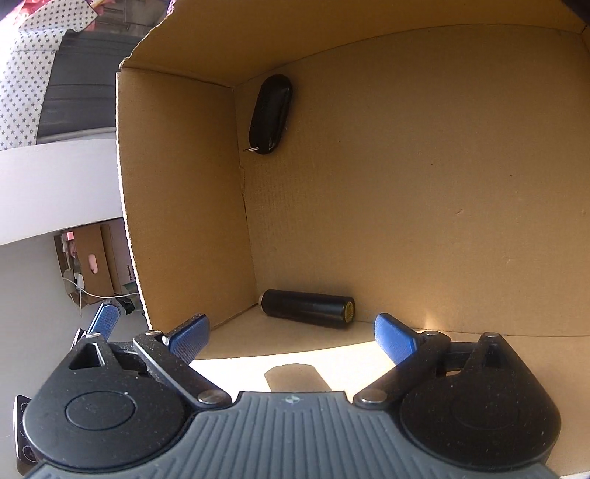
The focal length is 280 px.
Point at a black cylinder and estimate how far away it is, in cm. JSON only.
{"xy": [308, 308], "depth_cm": 18.3}
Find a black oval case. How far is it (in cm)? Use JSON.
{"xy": [271, 114], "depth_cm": 17.8}
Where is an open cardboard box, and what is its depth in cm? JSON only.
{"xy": [424, 177], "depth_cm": 14.4}
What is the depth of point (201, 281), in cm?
18.6
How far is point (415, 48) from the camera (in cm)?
12.3
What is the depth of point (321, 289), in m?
0.201
